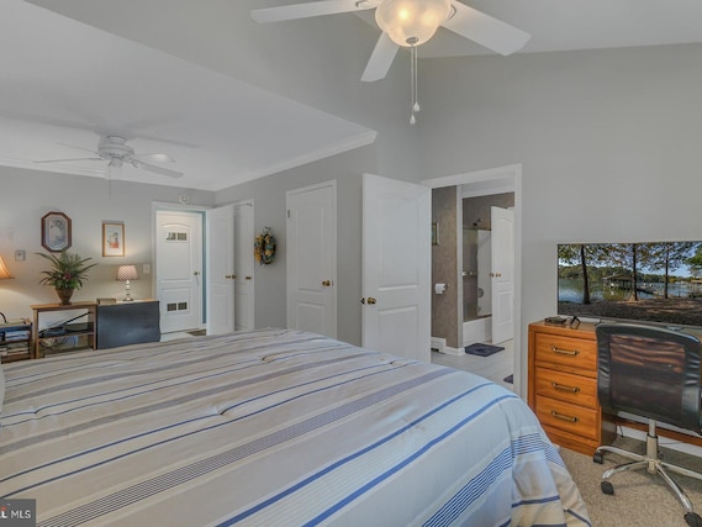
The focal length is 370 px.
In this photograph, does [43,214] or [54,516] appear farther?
[43,214]

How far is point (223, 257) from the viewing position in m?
5.13

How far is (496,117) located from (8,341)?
5.09 meters

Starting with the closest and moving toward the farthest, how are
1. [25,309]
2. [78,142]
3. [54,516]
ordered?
[54,516] < [78,142] < [25,309]

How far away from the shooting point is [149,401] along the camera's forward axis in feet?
3.74

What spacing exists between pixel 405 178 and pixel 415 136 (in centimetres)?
48

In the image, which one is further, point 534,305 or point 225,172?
point 225,172

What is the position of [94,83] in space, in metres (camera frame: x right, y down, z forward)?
(-1.65, -1.16, 2.34)

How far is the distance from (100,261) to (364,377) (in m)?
4.56

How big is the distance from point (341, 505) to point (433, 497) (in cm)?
31

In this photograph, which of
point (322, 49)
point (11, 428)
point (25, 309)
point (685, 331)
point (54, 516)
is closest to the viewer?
point (54, 516)

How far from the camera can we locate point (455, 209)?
4.70m

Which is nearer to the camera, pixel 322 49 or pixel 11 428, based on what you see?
pixel 11 428

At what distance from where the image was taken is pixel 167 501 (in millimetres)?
690

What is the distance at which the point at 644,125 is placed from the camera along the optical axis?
255 cm

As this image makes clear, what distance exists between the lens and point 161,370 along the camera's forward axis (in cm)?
146

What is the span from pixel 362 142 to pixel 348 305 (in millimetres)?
1544

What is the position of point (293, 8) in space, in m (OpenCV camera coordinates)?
(-0.25, -1.11, 1.59)

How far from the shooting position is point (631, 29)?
237 centimetres

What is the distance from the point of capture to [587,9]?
2.27m

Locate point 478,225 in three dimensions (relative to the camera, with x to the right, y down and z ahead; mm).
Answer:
(1805, -545, 5244)

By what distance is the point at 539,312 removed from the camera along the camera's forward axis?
2.98m

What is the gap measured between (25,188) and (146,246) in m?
1.39
